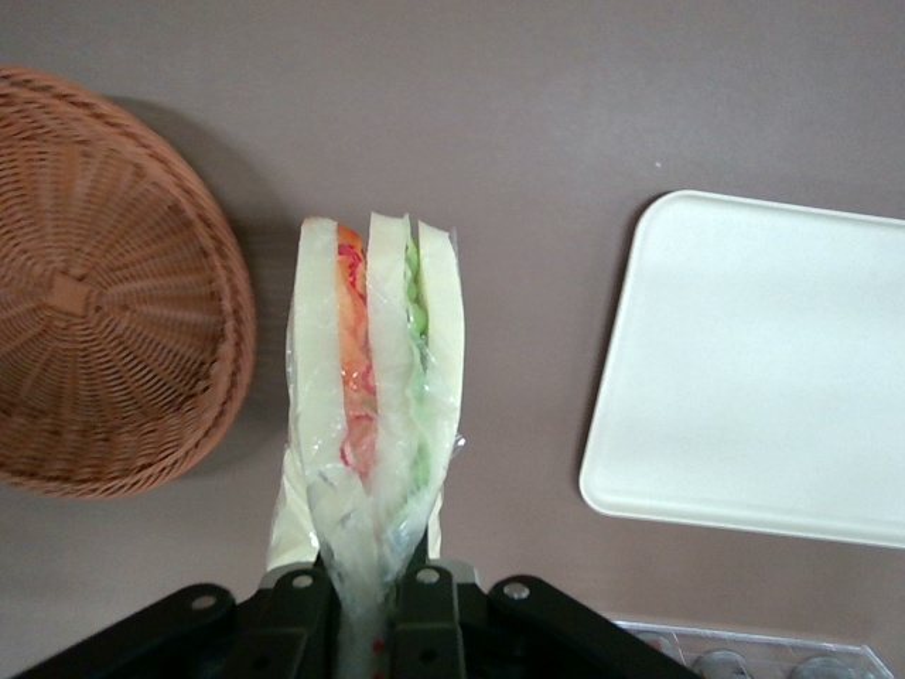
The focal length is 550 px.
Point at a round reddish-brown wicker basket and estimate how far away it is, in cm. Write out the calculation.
Location: (127, 303)
Edges: (127, 113), (127, 494)
Apparent span = 494 - 113 = 381 px
True span: about 26.9 cm
Distance from the camera = focal length * true span / apparent span = 550 * 26.9 / 381 = 38.8 cm
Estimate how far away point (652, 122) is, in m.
0.381
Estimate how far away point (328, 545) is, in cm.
12.2
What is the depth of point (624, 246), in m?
0.408
